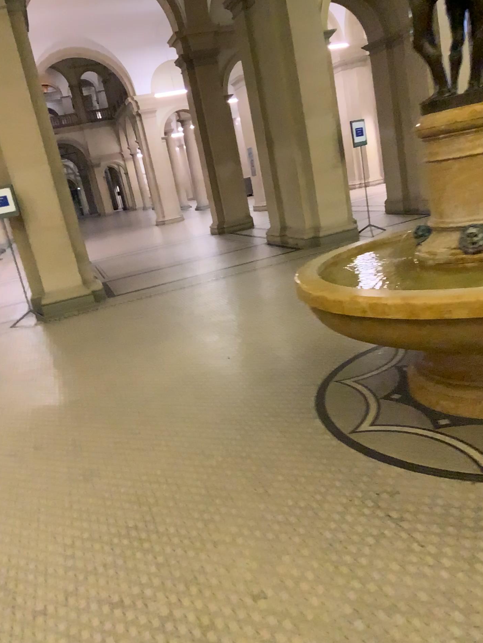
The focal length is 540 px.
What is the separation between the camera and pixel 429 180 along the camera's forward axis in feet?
9.02

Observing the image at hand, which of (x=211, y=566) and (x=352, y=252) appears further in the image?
(x=352, y=252)

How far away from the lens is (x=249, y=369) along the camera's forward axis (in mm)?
4009

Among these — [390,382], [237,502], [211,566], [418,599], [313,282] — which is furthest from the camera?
[390,382]

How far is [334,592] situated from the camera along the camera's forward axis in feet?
6.03

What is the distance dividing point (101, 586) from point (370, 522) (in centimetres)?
106

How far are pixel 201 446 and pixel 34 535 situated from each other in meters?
0.94

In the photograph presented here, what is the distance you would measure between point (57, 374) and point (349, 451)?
2.99 metres

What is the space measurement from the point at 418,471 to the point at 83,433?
210 cm

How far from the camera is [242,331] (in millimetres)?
4877

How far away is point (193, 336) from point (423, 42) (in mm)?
3113

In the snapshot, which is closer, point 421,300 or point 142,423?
point 421,300

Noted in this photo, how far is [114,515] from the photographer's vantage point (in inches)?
99.1

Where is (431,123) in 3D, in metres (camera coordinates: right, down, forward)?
(0.92, -0.95, 2.61)

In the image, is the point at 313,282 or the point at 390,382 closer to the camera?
the point at 313,282

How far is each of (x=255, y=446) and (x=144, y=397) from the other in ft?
4.06

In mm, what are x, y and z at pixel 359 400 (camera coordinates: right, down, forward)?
(685, 456, 3150)

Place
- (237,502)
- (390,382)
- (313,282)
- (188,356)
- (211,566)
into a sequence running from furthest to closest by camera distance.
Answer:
(188,356)
(390,382)
(313,282)
(237,502)
(211,566)

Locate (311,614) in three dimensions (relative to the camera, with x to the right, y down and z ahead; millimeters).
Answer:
(226, 953, 1776)

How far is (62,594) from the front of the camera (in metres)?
2.08

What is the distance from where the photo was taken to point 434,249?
280cm

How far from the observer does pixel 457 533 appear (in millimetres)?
1980

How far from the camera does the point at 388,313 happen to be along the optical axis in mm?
2268
